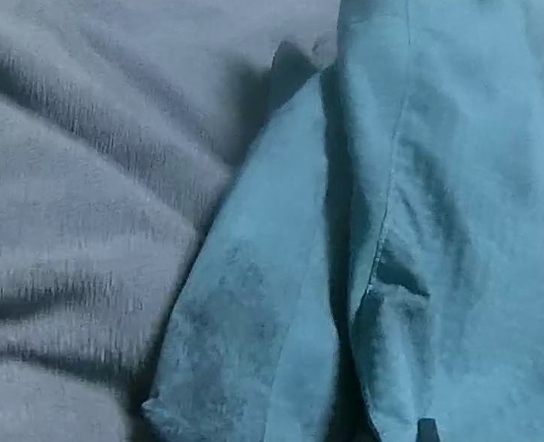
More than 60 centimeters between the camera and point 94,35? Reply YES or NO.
NO
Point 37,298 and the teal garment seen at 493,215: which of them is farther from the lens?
teal garment seen at 493,215
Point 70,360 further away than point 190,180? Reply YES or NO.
NO
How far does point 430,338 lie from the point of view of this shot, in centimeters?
16.9
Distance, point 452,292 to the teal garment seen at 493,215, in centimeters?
3.7
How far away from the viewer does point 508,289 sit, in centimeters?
18.5
